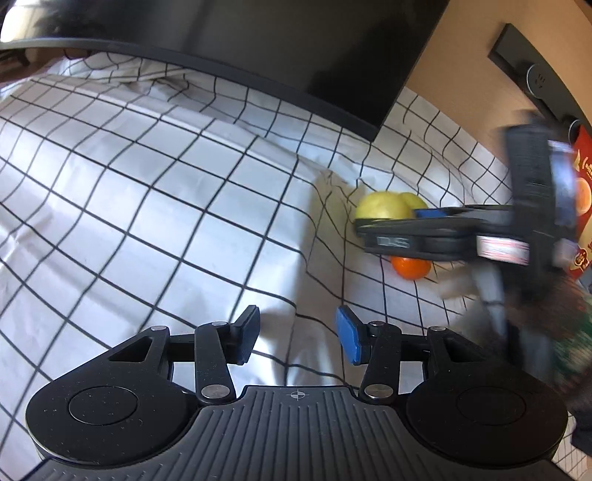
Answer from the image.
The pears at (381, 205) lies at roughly 10 inches from the camera.
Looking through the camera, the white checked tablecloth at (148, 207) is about 7 inches away.
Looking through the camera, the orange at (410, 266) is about 11 inches away.
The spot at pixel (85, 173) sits 7 inches from the camera.
